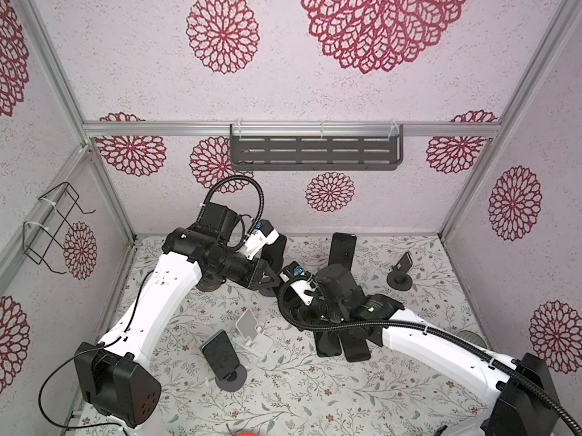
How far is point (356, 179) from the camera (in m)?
1.11
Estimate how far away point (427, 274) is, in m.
1.13
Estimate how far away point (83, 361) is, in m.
0.44
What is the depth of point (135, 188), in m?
1.12
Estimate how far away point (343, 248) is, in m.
1.00
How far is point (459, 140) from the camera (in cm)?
100.2
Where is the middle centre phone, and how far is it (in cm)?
(352, 334), 60.0 cm
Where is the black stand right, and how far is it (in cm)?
(399, 279), 107.5 cm
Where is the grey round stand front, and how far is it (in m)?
(237, 376), 0.900 m
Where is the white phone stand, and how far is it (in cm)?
(256, 339), 94.5 cm
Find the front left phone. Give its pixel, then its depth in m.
(219, 353), 1.023 m
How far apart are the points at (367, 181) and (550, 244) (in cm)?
52.6
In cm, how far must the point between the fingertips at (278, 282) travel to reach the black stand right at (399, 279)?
51.1
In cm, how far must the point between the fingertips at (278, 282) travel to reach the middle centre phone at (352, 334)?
22.0
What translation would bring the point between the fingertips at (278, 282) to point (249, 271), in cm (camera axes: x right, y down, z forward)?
-5.9, -2.6, -8.1
